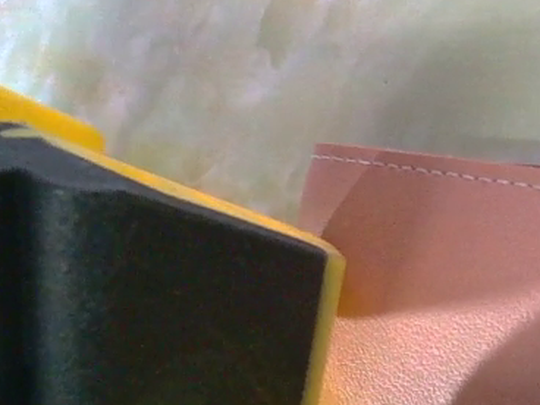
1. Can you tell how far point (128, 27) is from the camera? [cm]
19.3
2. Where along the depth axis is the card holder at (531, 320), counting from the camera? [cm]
8.2
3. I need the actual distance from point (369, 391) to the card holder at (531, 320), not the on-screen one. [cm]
3.4
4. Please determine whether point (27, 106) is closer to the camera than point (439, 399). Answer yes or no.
No
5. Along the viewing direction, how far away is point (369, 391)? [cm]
10.1
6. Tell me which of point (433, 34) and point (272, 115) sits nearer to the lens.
point (433, 34)
